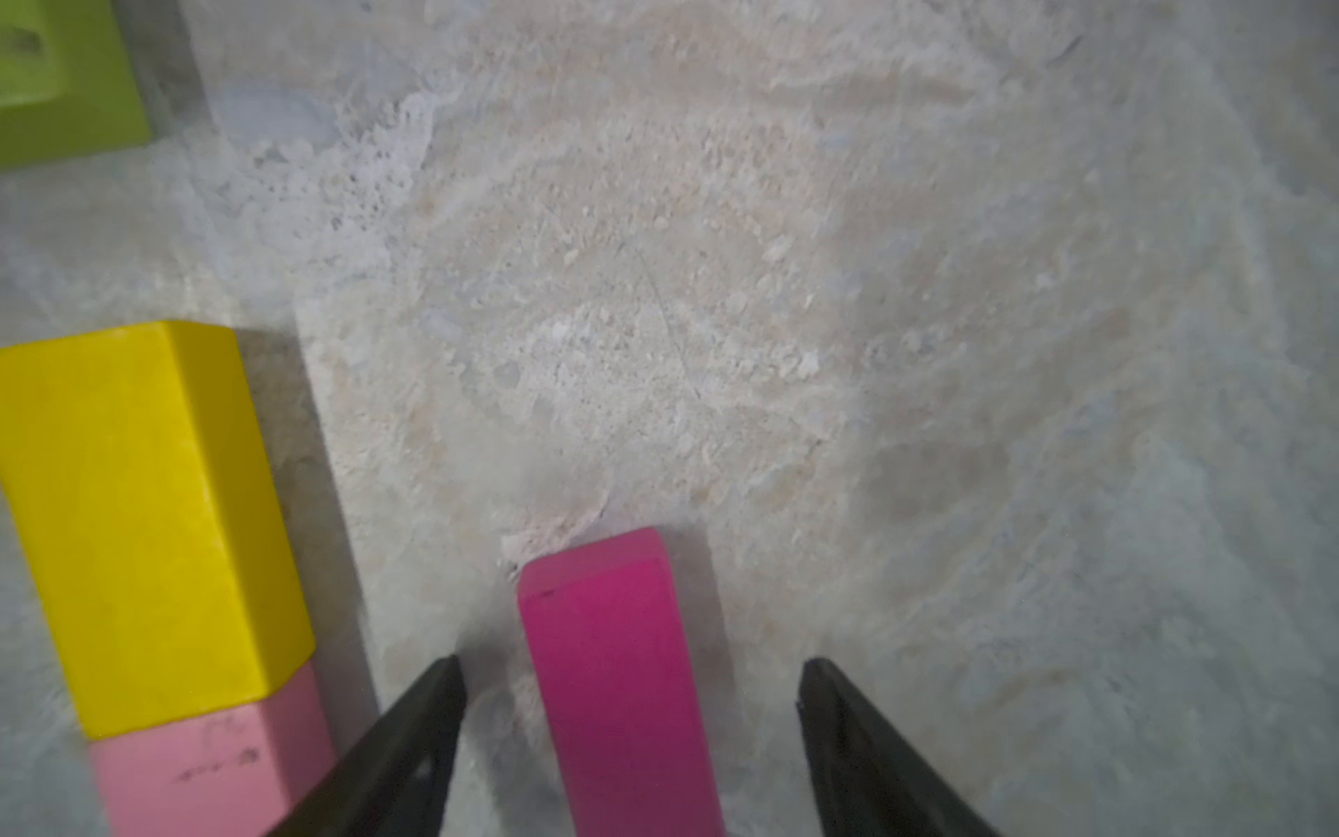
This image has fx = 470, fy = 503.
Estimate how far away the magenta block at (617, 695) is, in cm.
8.7
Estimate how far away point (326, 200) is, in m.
0.090
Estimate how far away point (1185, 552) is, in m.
0.130
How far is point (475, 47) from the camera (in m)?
0.091
